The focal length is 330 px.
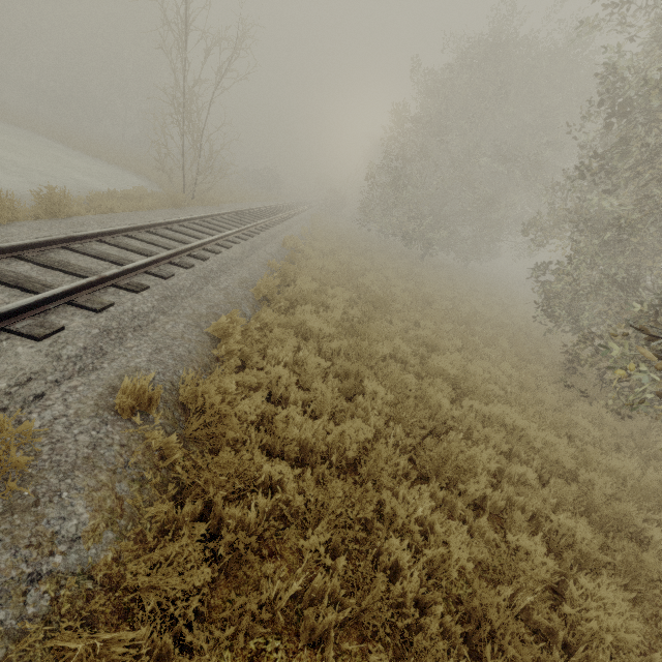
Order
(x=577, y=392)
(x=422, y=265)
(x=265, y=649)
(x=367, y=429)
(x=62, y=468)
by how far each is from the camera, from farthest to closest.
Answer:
(x=422, y=265)
(x=577, y=392)
(x=367, y=429)
(x=62, y=468)
(x=265, y=649)

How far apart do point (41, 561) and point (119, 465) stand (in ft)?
2.84

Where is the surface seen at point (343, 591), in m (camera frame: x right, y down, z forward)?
(0.11, 2.19, 2.79)

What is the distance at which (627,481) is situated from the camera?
5484mm

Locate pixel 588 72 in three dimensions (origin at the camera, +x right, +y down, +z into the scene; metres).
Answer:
(14.20, -14.25, 18.28)

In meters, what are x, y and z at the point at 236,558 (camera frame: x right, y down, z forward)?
(-0.88, 2.11, 3.07)

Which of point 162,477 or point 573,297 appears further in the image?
point 573,297

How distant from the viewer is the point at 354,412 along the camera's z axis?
534 cm

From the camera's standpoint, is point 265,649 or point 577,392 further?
point 577,392

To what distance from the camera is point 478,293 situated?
776 inches

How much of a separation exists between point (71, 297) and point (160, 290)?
1.50 m

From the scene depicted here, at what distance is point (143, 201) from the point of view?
1333 centimetres

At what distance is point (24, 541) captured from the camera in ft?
7.48

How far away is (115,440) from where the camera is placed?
10.5 feet

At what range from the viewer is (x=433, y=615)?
291cm

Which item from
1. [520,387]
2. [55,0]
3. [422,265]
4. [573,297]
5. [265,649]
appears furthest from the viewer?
[55,0]

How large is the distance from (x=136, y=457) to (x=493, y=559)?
12.9 feet

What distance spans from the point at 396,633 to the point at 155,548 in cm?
215

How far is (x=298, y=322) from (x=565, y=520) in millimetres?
5523

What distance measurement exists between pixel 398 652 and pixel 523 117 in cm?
3000

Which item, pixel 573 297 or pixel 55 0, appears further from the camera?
pixel 55 0

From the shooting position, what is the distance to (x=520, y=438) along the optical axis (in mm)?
6438
